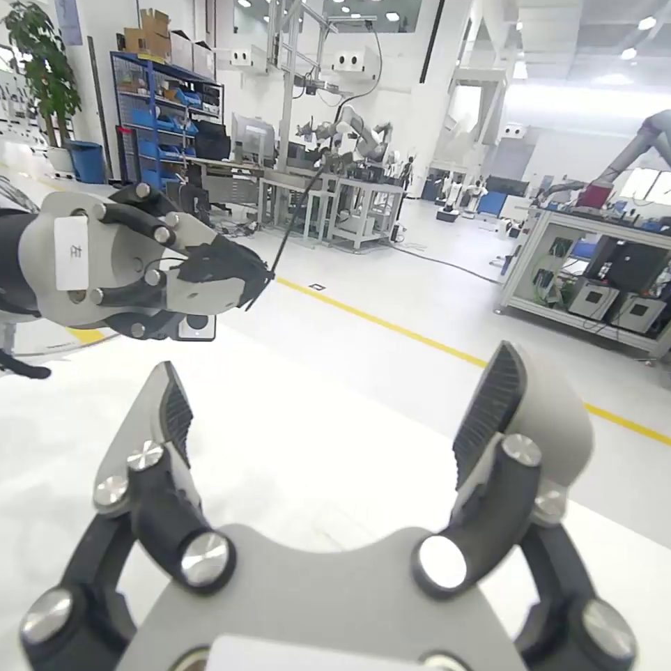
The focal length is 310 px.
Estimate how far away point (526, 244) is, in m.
2.655
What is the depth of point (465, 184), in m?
5.855
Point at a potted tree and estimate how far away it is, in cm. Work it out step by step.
Location: (43, 67)
Edges: (25, 79), (68, 62)
Size in the image = √((68 − 25)² + (79 − 62)²) = 46 px
Actual size ≈ 55.4 cm
Distance from the camera = focal length × actual size ÷ size in the image = 310 × 55.4 ÷ 46 = 373.3 cm
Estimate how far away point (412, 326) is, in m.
2.386
